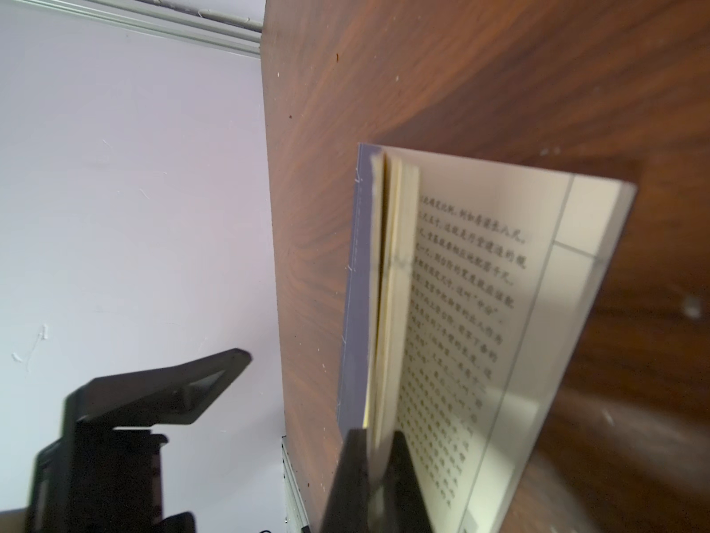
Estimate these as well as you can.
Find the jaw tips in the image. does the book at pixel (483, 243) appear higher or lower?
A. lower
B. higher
B. higher
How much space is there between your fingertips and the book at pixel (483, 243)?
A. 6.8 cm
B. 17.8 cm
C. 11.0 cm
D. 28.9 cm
A. 6.8 cm
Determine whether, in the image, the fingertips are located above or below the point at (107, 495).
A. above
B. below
A. above
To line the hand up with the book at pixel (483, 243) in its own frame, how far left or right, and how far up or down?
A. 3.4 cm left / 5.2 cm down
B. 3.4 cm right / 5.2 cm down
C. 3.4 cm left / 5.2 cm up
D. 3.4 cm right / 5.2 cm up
D. 3.4 cm right / 5.2 cm up
